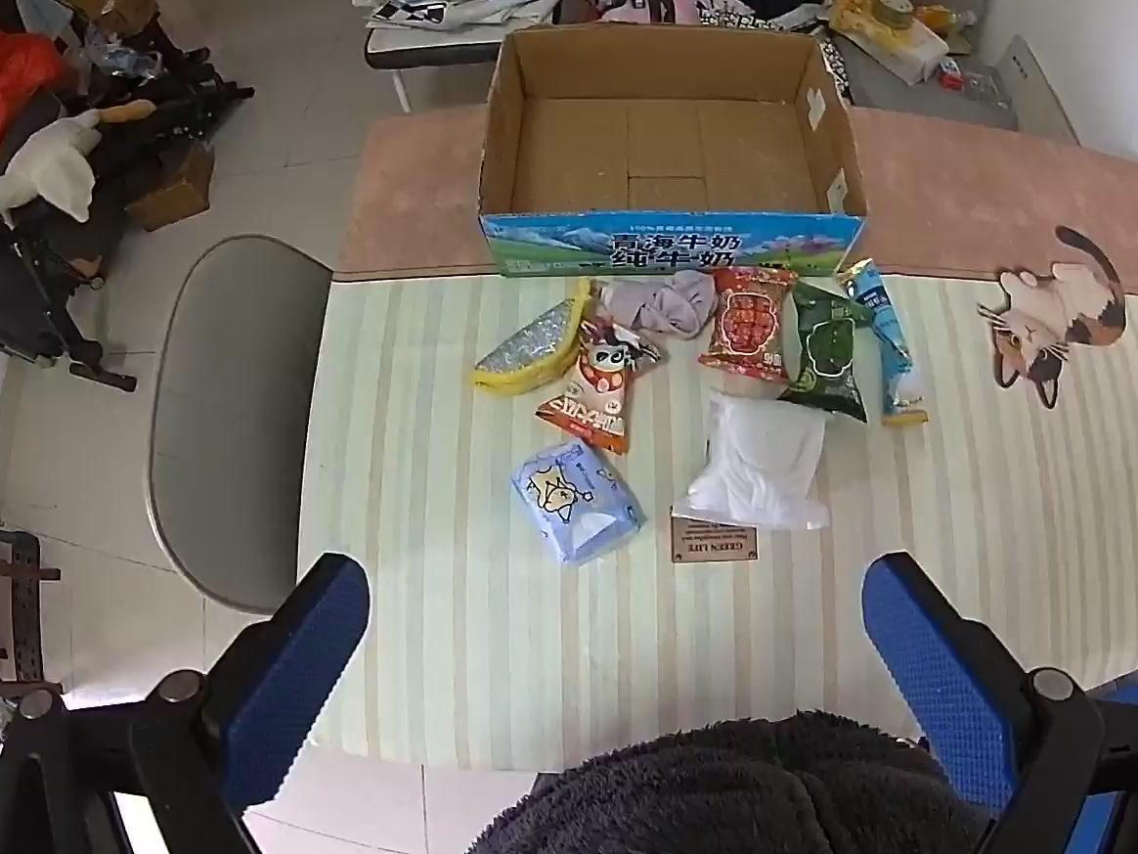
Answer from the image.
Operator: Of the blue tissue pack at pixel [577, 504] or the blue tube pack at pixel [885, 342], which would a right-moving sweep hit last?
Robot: the blue tube pack
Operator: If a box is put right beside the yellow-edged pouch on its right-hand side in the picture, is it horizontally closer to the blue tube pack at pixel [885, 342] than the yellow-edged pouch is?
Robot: yes
